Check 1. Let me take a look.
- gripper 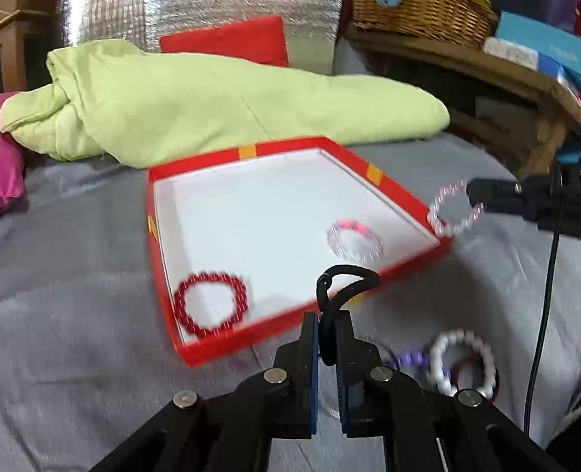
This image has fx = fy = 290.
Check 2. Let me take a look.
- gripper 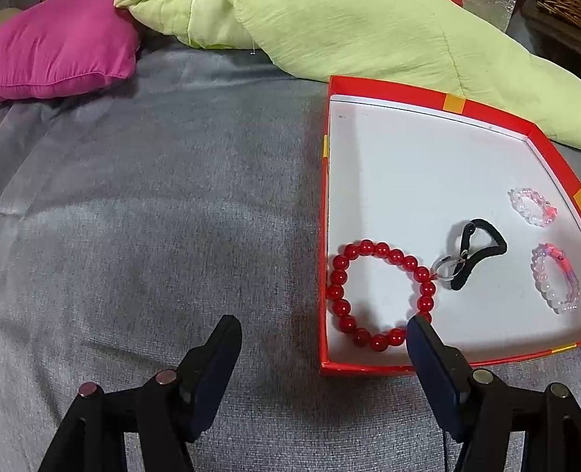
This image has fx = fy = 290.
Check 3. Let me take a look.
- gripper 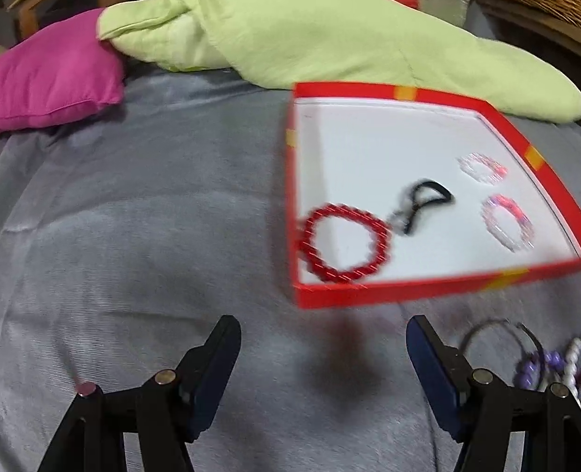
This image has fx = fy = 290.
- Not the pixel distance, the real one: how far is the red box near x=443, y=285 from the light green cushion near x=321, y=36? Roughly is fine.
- 13in
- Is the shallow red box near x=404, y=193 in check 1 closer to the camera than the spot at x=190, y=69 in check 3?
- Yes
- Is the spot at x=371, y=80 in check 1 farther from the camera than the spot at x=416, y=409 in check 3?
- Yes
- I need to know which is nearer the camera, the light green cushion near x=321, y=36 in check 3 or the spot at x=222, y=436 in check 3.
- The spot at x=222, y=436 in check 3
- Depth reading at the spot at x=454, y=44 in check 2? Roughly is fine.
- 10in
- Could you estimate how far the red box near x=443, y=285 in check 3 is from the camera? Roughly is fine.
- 6in
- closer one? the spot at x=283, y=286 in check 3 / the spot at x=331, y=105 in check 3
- The spot at x=283, y=286 in check 3
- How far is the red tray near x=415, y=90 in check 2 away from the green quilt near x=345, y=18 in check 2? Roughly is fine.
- 5in
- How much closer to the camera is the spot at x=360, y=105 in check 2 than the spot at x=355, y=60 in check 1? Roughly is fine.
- 30in
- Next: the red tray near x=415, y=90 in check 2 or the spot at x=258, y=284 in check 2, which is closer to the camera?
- The spot at x=258, y=284 in check 2
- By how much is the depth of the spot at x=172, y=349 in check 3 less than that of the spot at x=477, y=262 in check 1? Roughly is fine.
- 4in
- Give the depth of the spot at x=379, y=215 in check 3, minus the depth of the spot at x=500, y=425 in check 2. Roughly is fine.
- 6in
